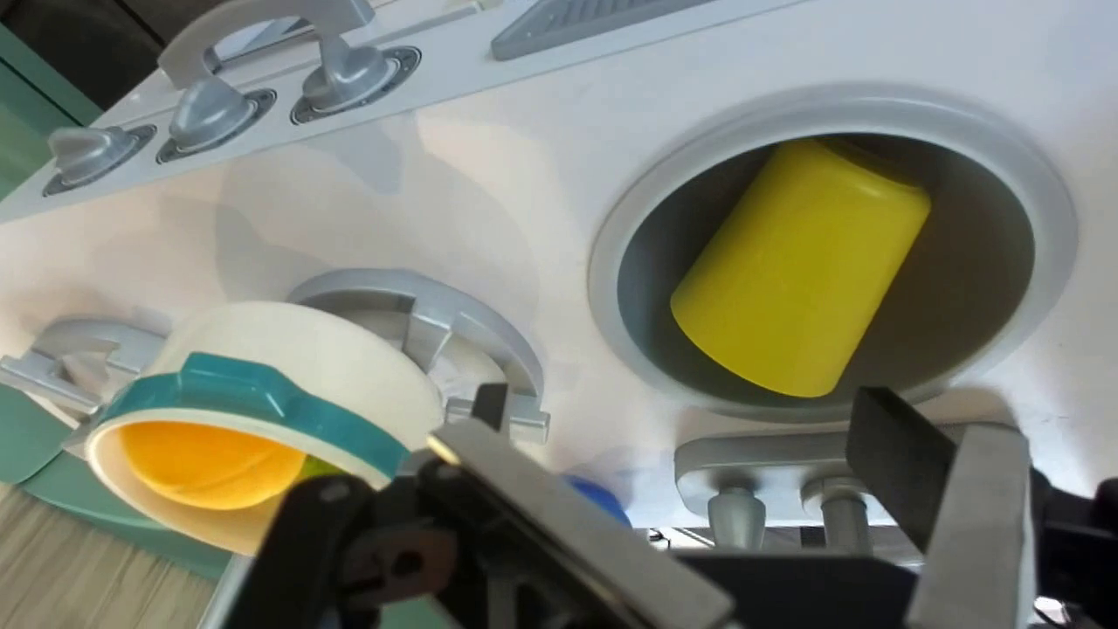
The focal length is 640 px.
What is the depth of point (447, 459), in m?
0.113
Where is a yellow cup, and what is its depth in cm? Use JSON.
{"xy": [803, 271], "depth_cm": 22.8}
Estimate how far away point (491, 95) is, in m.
0.195
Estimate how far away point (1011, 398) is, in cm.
26.1
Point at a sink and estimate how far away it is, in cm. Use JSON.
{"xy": [605, 273], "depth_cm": 24.2}
